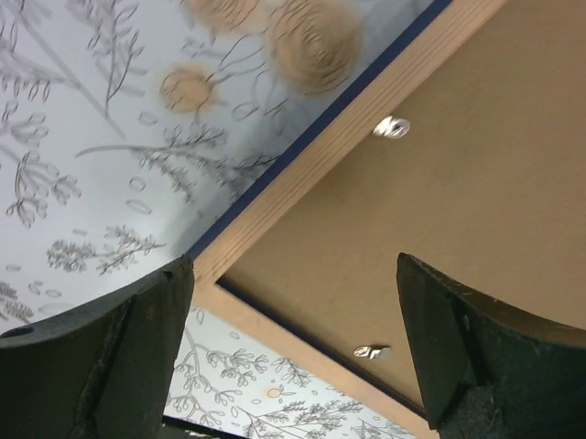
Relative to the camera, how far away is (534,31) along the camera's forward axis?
0.152 meters

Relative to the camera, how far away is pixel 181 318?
0.447 feet

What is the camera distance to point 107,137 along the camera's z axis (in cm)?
15.1

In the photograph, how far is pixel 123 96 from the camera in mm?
145

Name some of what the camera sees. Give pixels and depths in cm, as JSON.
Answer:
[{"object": "corner rail", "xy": [302, 174], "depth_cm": 15.7}, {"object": "backing panel", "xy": [476, 165], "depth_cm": 17.6}]

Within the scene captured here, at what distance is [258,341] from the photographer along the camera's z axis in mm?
198

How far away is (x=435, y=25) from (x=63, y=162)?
16.3cm

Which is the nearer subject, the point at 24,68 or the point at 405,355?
the point at 24,68

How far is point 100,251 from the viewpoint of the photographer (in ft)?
0.572

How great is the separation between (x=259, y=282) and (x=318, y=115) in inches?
3.52

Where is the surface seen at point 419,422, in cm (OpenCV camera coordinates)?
(8.5, 14.2, 24.9)

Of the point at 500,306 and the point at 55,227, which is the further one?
the point at 55,227

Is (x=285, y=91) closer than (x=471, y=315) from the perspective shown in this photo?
No

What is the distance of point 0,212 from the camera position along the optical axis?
6.25 inches

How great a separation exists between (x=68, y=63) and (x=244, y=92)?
68 mm

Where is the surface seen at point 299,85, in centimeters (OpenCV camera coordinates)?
(0.1, -5.8, 15.3)

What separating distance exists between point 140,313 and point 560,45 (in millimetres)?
198

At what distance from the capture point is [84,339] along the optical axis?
7.4 cm
